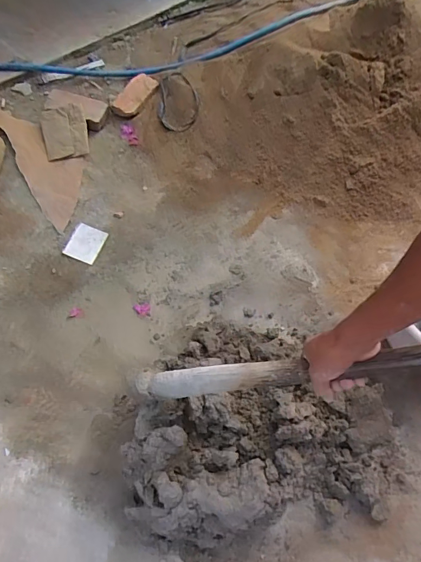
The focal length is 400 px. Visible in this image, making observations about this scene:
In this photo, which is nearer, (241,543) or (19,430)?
(241,543)

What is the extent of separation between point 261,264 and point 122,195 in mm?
457

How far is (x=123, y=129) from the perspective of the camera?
4.041 feet

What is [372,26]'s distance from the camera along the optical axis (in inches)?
46.60

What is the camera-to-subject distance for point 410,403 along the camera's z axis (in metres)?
0.82

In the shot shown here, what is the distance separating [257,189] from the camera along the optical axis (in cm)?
120.6

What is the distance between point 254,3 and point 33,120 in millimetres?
855

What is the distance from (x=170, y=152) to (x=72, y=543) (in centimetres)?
101.8

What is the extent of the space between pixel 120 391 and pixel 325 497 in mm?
459

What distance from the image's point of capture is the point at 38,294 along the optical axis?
101.9cm

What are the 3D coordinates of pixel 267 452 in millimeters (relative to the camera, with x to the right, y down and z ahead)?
(101, 306, 704)

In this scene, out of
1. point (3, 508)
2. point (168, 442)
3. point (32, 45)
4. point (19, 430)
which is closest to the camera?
point (168, 442)

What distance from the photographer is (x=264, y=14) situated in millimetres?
1360

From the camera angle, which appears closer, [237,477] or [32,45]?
[237,477]

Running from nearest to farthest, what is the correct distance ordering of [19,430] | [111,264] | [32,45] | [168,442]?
1. [168,442]
2. [19,430]
3. [111,264]
4. [32,45]

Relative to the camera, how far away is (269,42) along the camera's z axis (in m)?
1.24

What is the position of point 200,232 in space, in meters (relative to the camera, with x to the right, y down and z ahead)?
(-0.029, -0.133, 1.139)

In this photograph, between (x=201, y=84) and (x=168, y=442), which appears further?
(x=201, y=84)

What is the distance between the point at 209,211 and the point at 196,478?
2.434 ft

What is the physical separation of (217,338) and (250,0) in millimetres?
1231

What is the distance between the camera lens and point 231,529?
0.65m

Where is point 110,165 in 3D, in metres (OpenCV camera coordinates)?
(-0.294, -0.337, 1.196)

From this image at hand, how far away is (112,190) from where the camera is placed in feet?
3.84
